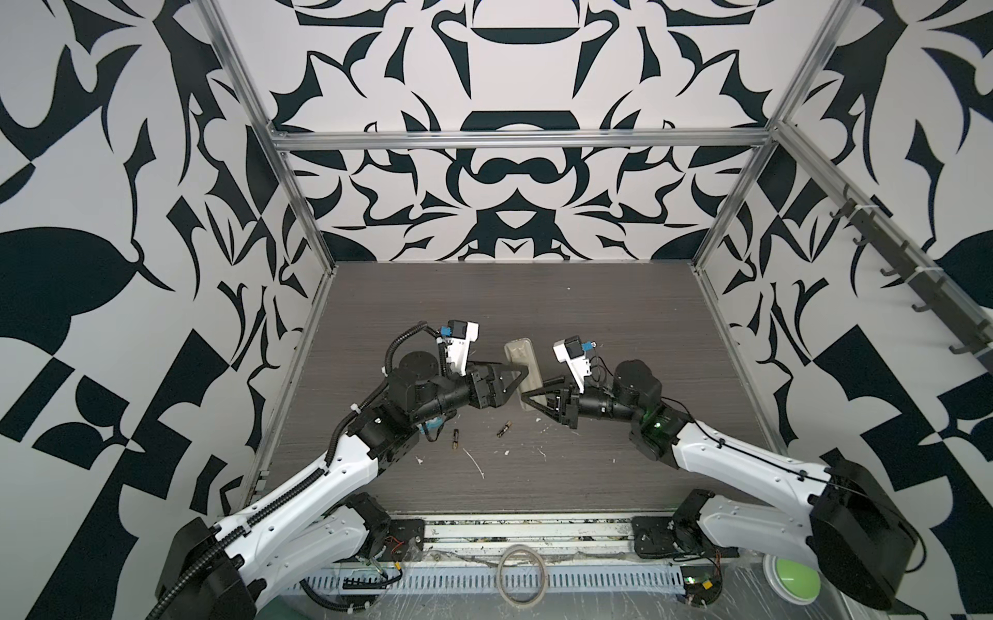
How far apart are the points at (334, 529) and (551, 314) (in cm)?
72.5
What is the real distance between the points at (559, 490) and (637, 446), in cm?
27.1
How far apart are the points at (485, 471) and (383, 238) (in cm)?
73.9
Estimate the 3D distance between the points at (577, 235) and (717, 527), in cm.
82.7
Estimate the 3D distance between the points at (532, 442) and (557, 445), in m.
0.055
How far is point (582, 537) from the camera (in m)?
0.768
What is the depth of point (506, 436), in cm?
88.3
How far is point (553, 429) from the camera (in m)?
0.896
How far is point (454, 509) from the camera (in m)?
0.793
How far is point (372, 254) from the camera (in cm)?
125.0
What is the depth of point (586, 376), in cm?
68.1
